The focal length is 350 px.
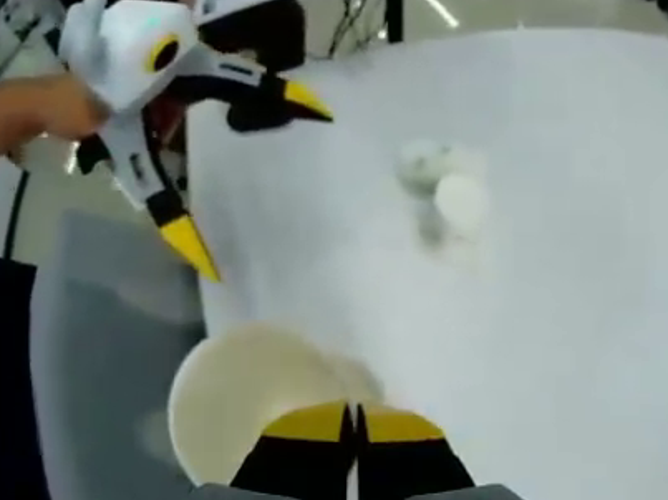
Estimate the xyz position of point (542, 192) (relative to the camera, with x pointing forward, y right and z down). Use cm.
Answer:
(36.0, 24.6, -6.8)

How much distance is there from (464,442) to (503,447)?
40 millimetres

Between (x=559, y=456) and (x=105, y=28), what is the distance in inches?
19.92

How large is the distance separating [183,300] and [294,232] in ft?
0.496

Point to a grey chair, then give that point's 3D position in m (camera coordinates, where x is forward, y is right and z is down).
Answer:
[101, 343], at (0.273, -0.221, 0.088)

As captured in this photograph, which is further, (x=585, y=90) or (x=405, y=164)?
(x=585, y=90)

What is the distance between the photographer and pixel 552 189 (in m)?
0.360

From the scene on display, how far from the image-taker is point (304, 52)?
3.214 ft

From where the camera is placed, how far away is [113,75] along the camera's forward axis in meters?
0.164

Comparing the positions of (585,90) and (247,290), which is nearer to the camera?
(247,290)

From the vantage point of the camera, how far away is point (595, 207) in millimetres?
344

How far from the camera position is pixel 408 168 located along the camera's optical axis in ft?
1.160

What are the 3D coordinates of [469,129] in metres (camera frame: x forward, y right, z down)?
(0.405, 0.172, -0.153)

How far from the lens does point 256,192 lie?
1.321 ft

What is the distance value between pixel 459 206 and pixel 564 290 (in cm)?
16.3

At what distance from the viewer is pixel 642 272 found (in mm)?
304

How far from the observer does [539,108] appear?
0.411 metres
